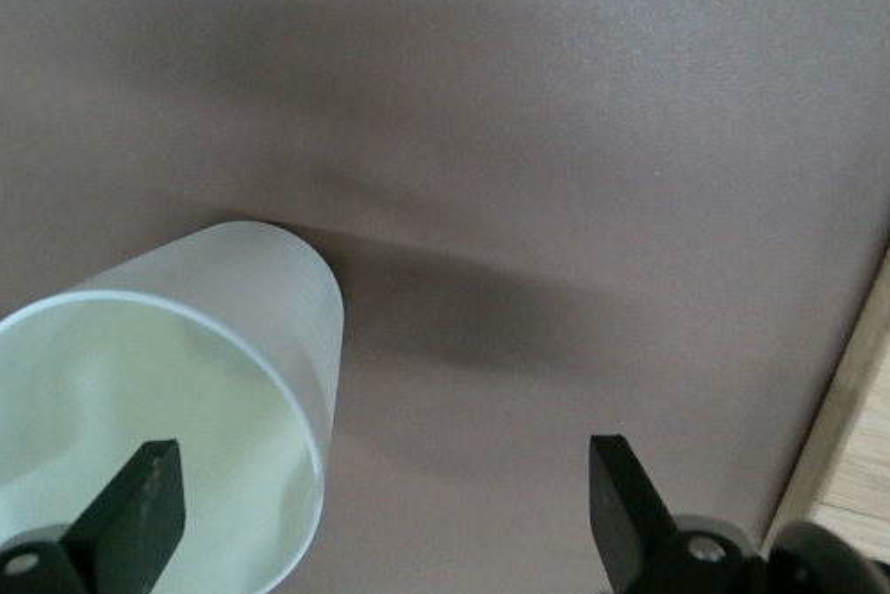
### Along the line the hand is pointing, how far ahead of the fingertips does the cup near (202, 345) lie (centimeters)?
5.4 cm

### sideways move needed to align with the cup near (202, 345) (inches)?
2.4 in to the left

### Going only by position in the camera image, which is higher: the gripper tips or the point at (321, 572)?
the gripper tips

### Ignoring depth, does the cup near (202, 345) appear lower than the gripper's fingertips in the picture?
no

